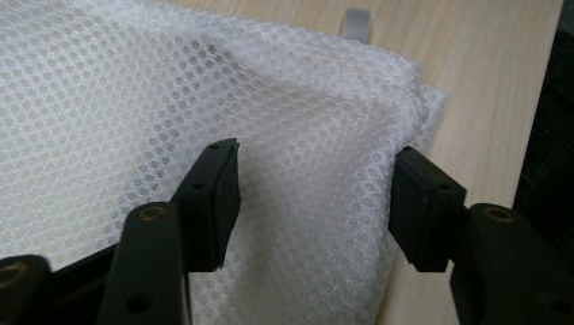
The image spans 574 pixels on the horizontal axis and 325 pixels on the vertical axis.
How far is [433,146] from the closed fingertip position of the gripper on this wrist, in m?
0.050

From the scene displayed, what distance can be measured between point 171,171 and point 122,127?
0.040 m

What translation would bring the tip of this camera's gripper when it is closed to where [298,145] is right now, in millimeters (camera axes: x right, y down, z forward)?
(-6, -8, -13)

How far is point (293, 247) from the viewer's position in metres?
0.091

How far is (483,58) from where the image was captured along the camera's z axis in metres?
0.124

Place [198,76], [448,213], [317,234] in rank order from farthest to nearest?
1. [198,76]
2. [317,234]
3. [448,213]

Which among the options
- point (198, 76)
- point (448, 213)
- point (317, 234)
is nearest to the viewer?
point (448, 213)

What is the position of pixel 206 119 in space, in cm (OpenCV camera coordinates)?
(-2.9, -1.5, 10.4)

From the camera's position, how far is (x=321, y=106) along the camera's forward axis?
0.097 meters

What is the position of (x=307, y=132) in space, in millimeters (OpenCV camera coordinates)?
(7, -10, 98)

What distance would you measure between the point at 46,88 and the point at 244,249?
114mm

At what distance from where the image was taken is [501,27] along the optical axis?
4.97 inches

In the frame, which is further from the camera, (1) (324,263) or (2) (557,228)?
(2) (557,228)

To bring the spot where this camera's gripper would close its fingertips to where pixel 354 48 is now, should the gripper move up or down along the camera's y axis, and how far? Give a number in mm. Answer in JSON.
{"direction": "up", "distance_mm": 41}

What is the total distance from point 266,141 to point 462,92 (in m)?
0.086

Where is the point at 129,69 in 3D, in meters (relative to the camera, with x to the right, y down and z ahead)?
(-0.069, -0.041, 0.127)

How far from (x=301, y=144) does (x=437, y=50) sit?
0.078 metres

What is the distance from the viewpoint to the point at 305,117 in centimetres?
9.9

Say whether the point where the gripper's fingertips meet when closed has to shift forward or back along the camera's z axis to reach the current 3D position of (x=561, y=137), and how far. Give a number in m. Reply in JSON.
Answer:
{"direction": "forward", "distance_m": 0.025}

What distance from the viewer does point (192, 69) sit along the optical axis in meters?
0.116

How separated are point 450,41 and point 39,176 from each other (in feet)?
0.607

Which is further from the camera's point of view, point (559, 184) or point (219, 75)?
point (559, 184)

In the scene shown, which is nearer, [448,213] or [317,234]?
[448,213]

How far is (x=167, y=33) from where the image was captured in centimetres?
12.4

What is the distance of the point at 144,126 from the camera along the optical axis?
0.121 meters

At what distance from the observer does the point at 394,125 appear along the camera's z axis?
0.089 metres

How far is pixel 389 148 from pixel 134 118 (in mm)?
104
